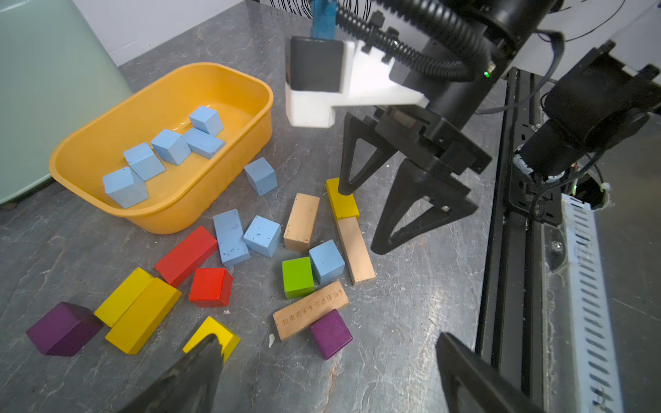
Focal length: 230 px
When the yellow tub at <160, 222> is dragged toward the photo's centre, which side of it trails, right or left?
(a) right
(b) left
b
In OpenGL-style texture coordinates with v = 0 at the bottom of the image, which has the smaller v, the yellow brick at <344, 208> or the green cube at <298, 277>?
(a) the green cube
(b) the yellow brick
a
